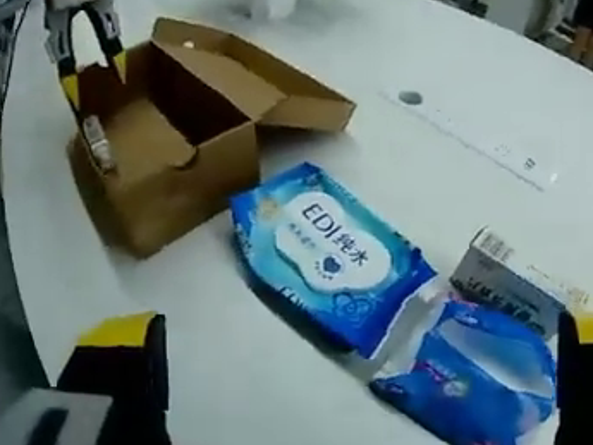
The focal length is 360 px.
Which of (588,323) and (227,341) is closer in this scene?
(588,323)

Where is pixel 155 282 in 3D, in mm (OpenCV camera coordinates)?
(-136, 61, 327)

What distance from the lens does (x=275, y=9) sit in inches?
28.76

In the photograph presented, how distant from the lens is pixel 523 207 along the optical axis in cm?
37.4

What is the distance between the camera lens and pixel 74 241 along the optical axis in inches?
13.92

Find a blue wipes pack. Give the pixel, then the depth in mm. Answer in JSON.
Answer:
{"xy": [330, 256], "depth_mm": 302}

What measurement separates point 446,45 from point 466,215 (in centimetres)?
49.7

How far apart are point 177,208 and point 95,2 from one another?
27.3 cm

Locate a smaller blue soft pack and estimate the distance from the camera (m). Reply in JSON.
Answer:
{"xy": [480, 359], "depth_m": 0.209}

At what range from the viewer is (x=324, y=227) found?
319 millimetres

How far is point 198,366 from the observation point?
27.7 cm

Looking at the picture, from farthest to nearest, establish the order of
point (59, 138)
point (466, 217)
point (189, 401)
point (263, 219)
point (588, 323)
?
1. point (59, 138)
2. point (466, 217)
3. point (263, 219)
4. point (189, 401)
5. point (588, 323)

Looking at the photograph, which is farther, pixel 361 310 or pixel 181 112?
pixel 181 112

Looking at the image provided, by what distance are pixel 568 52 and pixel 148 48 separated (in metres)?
2.863

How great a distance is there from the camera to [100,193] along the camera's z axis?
398 mm

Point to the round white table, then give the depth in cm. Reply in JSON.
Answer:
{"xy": [531, 184], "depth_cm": 39.5}

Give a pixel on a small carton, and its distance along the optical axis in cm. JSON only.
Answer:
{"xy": [519, 274], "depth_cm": 24.8}

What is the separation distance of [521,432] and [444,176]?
31.0cm

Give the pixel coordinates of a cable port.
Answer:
[409,100]

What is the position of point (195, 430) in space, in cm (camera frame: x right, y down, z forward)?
(-8.5, 16.4, 24.3)

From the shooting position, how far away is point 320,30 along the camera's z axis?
2.303 ft

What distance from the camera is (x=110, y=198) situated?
0.988 ft
